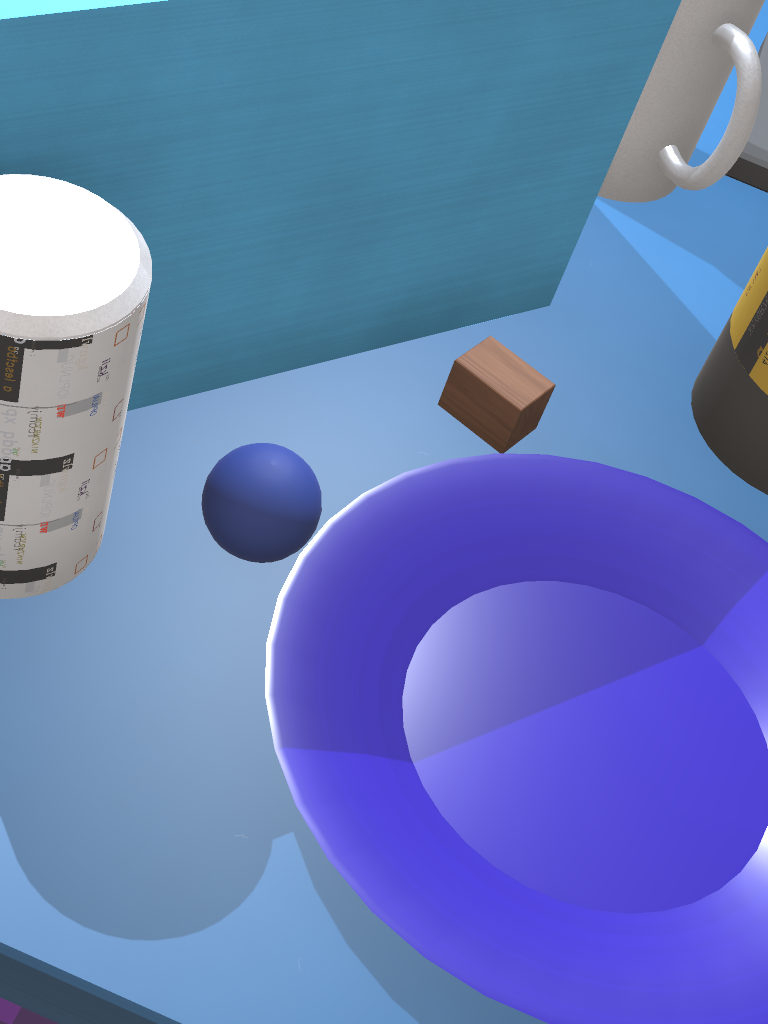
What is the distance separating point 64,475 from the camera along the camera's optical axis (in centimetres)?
48.2

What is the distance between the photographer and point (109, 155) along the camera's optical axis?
490 millimetres

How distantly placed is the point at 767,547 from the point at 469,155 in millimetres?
176

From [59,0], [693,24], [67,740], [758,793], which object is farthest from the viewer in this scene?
[693,24]

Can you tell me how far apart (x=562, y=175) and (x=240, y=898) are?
298 mm

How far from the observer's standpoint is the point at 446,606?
0.56 metres

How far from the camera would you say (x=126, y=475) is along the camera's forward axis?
56.8 cm

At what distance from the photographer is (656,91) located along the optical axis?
701 millimetres

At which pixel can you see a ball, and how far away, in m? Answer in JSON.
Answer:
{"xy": [261, 502], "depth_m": 0.528}

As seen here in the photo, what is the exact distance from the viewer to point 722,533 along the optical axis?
598 mm

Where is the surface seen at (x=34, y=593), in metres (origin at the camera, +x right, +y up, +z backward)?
(-0.110, -0.026, -0.520)

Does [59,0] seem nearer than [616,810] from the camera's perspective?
Yes

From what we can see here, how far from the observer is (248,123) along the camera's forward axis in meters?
0.51

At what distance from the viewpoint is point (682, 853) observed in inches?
20.40

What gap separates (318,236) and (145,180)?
8.2 centimetres

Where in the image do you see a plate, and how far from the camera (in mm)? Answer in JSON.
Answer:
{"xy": [540, 733], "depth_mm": 535}

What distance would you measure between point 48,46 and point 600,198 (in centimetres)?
35.0

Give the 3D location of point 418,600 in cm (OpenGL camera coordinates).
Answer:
(1.2, -3.0, -55.5)

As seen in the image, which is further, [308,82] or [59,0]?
[308,82]
